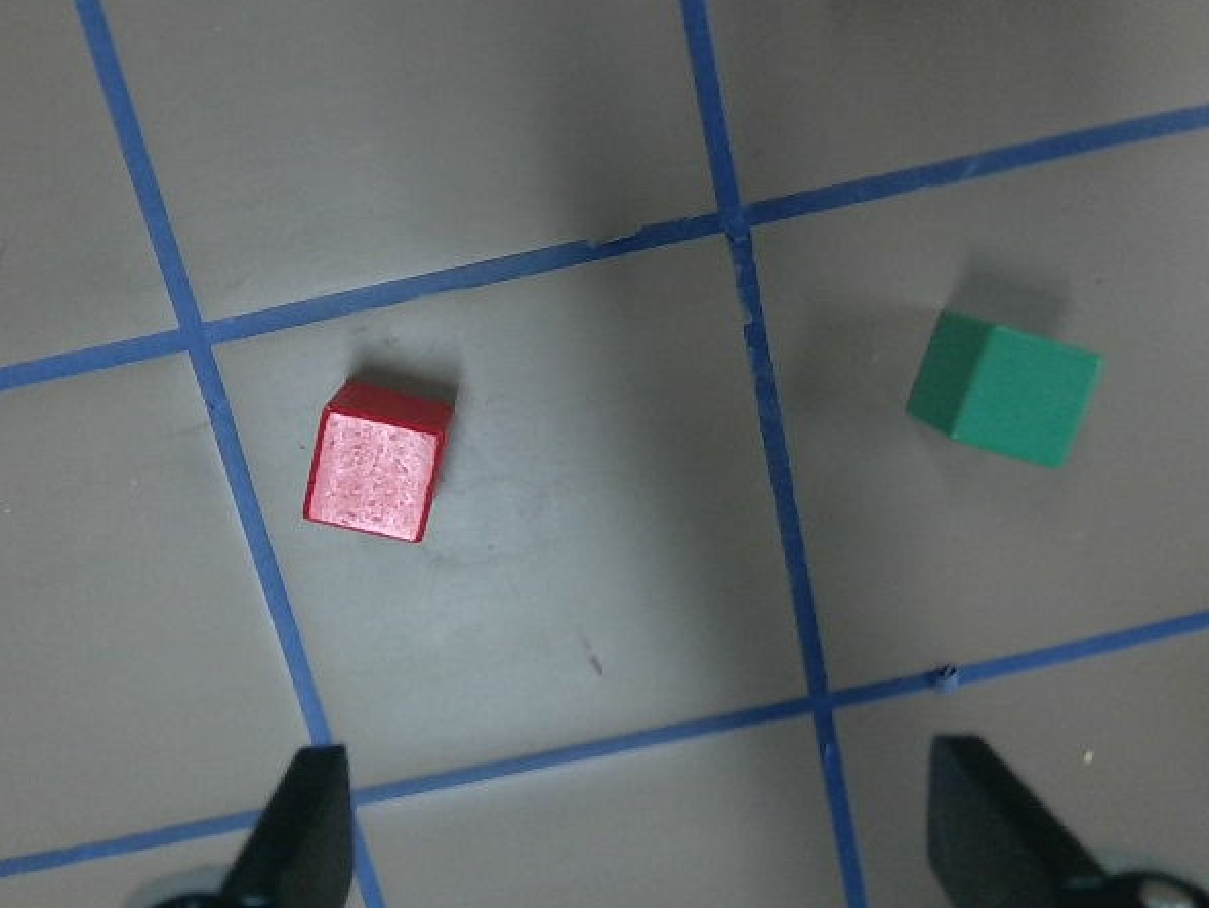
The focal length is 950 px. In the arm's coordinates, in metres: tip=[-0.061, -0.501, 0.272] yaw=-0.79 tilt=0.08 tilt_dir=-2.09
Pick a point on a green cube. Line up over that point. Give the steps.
Green cube: at (1007, 390)
Going straight down, the gripper lands at: (577, 432)
Gap right in the picture: about 0.169 m
Gap up in the picture: about 0.024 m
Picture right, in the arm's axes = (cos(yaw), sin(yaw)) = (cos(-0.79), sin(-0.79)) = (0.704, -0.710)
Picture up, in the arm's axes = (-sin(yaw), cos(yaw)) = (0.710, 0.704)
Move = gap right * picture right + gap up * picture up = 0.169 * (0.704, -0.710) + 0.024 * (0.710, 0.704) = (0.136, -0.103) m
Goal = tip + move = (-0.061, -0.501) + (0.136, -0.103) = (0.075, -0.604) m
Length of the move = sqrt(0.136^2 + (-0.103)^2) = 0.171 m
Lined up already (within 0.02 m)? 0.171 >= 0.02, so no
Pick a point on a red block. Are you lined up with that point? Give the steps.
Red block: at (378, 451)
Going straight down, the gripper lands at: (577, 432)
Gap right in the picture: about -0.081 m
Gap up in the picture: about 0.005 m
Picture right, in the arm's axes = (cos(yaw), sin(yaw)) = (cos(-0.79), sin(-0.79)) = (0.704, -0.710)
Picture up, in the arm's axes = (-sin(yaw), cos(yaw)) = (0.710, 0.704)
Move = gap right * picture right + gap up * picture up = -0.081 * (0.704, -0.710) + 0.005 * (0.710, 0.704) = (-0.053, 0.061) m
Goal = tip + move = (-0.061, -0.501) + (-0.053, 0.061) = (-0.114, -0.440) m
Length of the move = sqrt((-0.053)^2 + 0.061^2) = 0.081 m
Lined up (within 0.02 m)? 0.081 >= 0.02, so no
